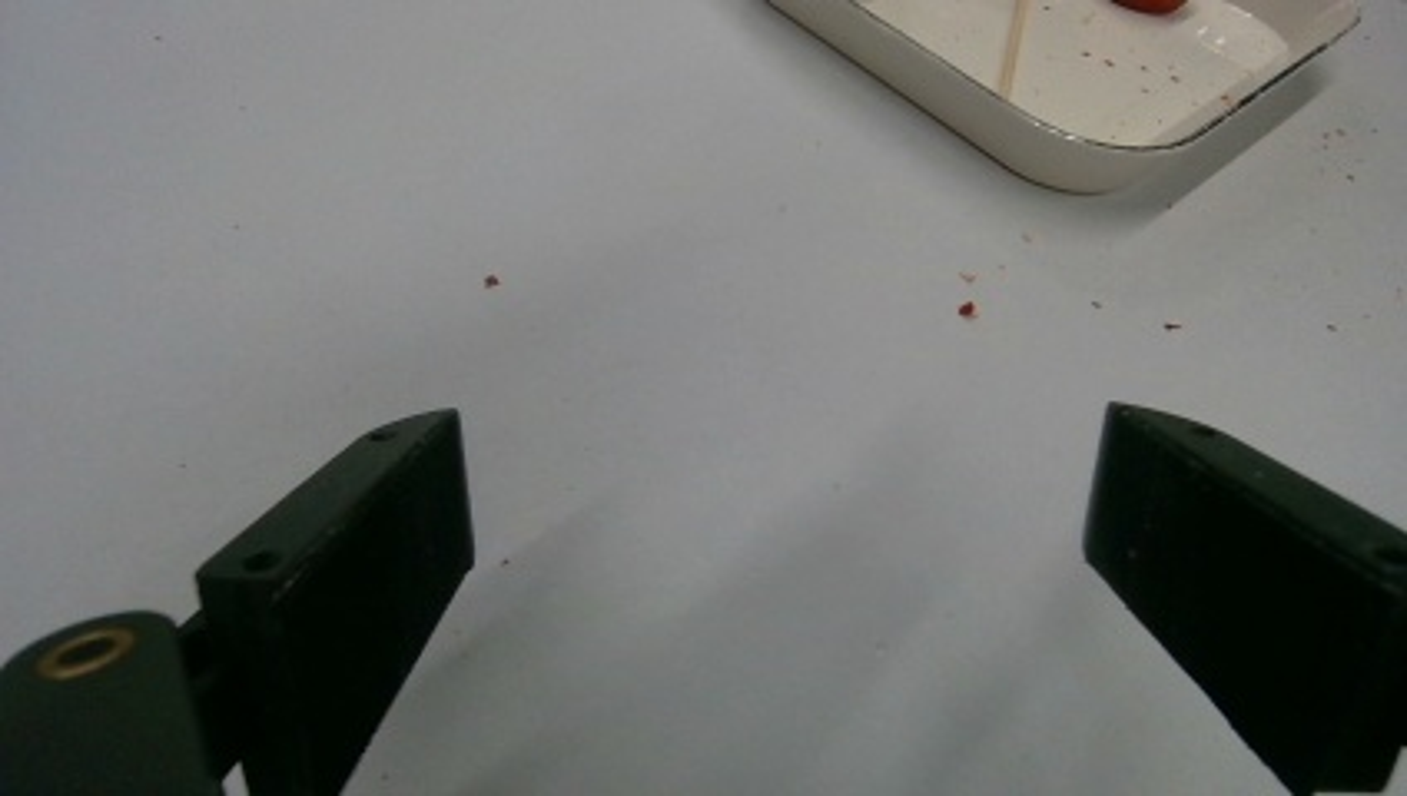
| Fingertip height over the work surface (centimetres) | 1.7 |
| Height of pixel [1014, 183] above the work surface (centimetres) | 0.0 |
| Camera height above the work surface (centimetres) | 11.4 |
